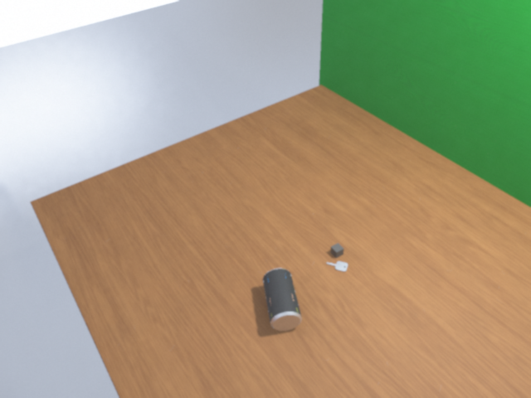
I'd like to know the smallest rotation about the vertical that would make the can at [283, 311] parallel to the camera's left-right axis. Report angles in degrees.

Approximately 81°

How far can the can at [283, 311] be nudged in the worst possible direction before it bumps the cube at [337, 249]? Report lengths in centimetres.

Approximately 13.4 cm

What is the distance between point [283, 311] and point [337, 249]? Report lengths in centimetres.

Approximately 24.3 cm

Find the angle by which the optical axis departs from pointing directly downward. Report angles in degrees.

Approximately 47°

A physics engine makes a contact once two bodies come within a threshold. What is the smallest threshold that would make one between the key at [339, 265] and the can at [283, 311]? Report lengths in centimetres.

Approximately 10.8 cm

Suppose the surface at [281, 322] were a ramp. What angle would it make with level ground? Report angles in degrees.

Approximately 90°

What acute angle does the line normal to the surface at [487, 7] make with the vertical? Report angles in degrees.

Approximately 90°

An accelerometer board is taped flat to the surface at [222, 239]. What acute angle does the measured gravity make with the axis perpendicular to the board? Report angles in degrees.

Approximately 0°

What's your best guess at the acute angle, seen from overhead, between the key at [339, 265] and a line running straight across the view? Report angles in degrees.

Approximately 20°

